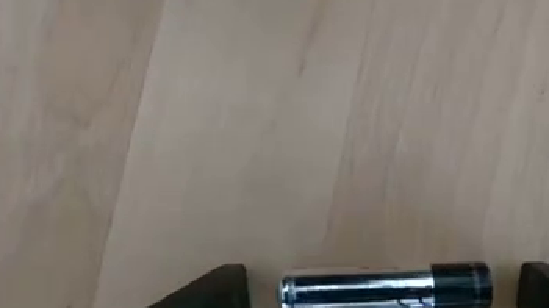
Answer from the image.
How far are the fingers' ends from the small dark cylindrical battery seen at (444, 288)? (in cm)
1.4 cm

